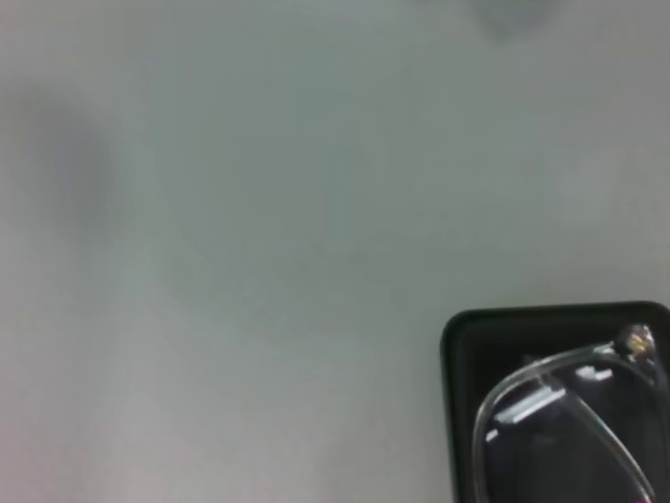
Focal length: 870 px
Looking through the camera, the surface at <232, 461> is about 9.8 inches away.
The distance between the lens and the surface at <39, 127> is 11.2 inches.
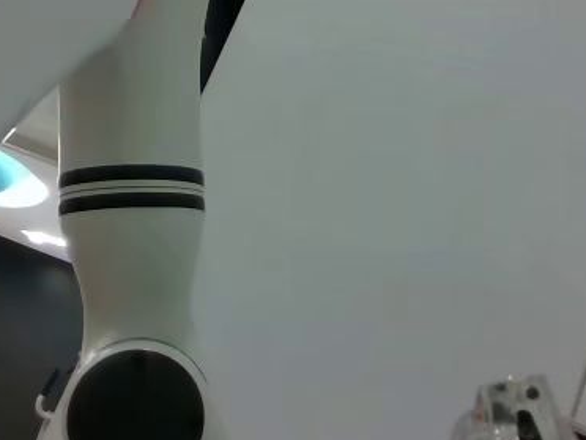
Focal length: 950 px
Looking through the camera, the surface at <459, 369> is about 27.2 inches away.
The distance between the lens and the surface at <377, 152> is 28.3 inches.
